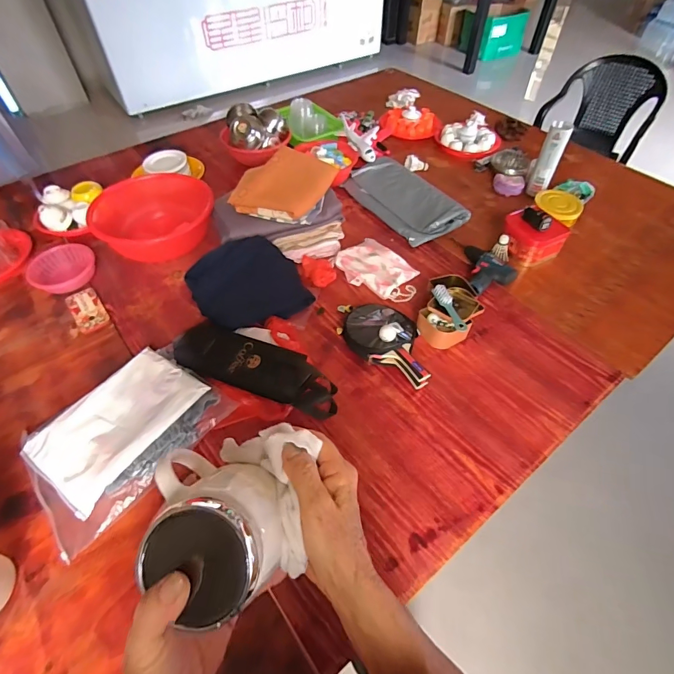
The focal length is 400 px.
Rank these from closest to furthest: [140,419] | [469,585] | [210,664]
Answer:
[210,664] → [140,419] → [469,585]

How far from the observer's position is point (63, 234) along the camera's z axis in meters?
1.262

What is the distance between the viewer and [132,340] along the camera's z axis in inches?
39.24

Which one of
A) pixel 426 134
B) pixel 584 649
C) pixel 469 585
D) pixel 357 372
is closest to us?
pixel 357 372

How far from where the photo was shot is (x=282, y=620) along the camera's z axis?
62.1 cm

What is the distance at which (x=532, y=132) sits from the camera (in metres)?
1.667

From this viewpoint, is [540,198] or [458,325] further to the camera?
[540,198]

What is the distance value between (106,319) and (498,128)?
1641mm

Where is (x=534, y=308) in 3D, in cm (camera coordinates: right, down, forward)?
(52.7, -7.6, 107.4)

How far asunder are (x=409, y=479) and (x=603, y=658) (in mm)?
939

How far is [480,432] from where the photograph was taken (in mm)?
859

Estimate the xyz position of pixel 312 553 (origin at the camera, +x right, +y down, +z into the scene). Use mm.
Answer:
(-18, 155, 288)

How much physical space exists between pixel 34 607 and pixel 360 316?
2.643ft

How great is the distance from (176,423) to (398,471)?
1.485ft

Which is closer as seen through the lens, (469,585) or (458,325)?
(458,325)

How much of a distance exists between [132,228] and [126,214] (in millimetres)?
46

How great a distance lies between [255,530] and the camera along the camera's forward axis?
272 mm

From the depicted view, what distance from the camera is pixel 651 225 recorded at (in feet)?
4.007

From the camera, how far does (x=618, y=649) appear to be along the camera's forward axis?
44.74 inches

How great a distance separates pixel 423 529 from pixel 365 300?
581 mm

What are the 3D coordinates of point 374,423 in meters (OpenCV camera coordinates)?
(0.081, 0.189, 0.881)

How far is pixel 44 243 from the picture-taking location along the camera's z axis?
4.094 feet
